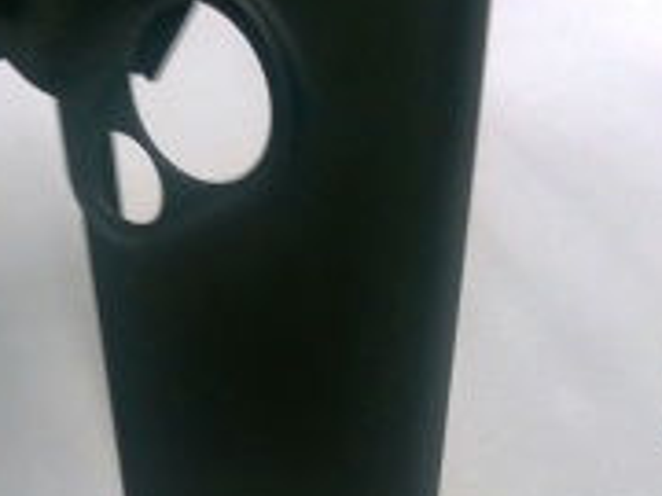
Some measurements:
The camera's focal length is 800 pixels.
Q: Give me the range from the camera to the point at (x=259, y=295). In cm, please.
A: Roughly 14.3 cm.
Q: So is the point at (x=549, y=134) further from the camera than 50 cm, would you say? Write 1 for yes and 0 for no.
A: 0
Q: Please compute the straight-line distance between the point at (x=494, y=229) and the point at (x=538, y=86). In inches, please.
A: Roughly 3.3 in.
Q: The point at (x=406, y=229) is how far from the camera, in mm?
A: Roughly 126 mm.
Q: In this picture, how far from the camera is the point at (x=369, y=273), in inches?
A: Roughly 5.2 in.
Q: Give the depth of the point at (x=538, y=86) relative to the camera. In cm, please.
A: Roughly 35.5 cm.
